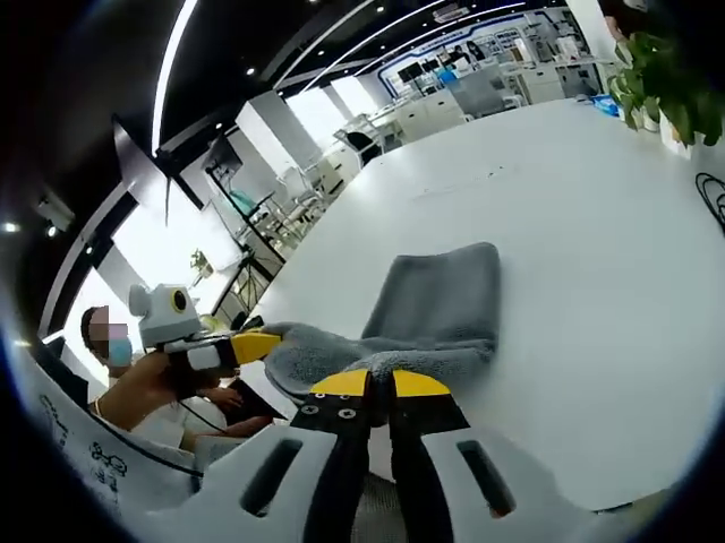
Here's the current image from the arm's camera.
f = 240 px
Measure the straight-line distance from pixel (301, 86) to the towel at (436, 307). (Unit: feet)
22 feet

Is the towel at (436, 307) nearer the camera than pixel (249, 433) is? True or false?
True

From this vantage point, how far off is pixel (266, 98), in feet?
Its depth is about 12 feet.

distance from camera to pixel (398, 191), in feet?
Approximately 2 feet.

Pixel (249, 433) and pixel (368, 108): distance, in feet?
My estimate is 23 feet.

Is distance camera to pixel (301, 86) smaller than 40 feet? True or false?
True

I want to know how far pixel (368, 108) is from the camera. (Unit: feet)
18 feet, roughly.

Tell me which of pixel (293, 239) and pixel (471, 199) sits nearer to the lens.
Going with pixel (471, 199).

